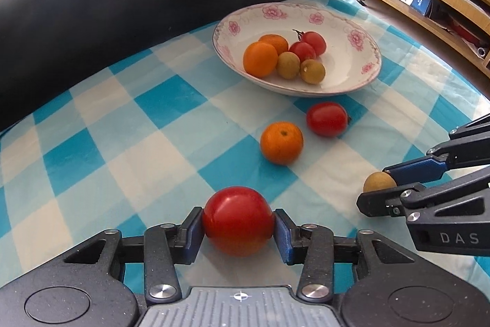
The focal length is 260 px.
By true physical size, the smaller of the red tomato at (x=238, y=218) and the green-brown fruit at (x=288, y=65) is the green-brown fruit.
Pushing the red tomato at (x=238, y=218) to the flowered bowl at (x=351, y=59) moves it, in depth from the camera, farther
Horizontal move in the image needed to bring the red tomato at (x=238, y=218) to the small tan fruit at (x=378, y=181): right.
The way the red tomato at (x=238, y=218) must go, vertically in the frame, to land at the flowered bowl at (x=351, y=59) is up.
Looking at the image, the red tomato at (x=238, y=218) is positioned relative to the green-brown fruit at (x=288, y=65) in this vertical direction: down.
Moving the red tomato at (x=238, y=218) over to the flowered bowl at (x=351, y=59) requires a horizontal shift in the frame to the right.
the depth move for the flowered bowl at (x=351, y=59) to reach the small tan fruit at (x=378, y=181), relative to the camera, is closer
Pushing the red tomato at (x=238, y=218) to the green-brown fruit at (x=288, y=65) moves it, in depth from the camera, farther
